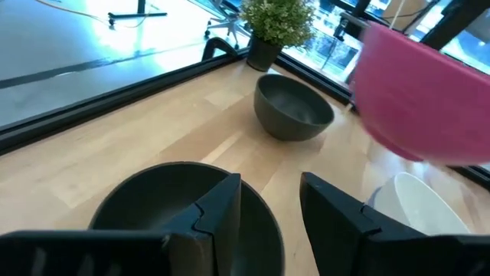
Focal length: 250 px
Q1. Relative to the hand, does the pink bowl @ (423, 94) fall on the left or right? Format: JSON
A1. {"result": "right"}

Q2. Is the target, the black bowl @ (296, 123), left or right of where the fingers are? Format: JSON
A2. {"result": "right"}

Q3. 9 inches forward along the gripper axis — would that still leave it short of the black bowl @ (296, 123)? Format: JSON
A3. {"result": true}

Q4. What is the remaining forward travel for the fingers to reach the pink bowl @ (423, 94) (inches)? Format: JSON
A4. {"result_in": 2.2}

